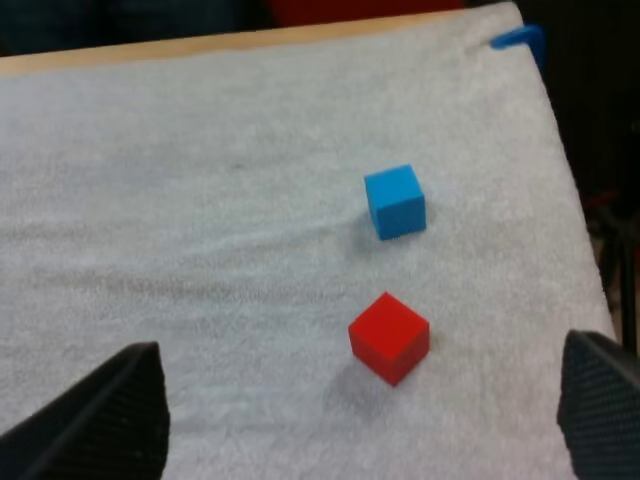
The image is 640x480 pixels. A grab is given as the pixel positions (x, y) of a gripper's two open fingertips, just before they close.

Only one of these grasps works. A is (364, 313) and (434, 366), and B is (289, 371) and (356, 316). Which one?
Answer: A

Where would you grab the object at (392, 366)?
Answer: [[345, 311], [441, 384]]

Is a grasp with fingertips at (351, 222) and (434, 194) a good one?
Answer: Yes

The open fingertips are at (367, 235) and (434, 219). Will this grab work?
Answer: Yes

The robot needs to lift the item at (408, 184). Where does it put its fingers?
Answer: [[358, 221], [430, 202]]

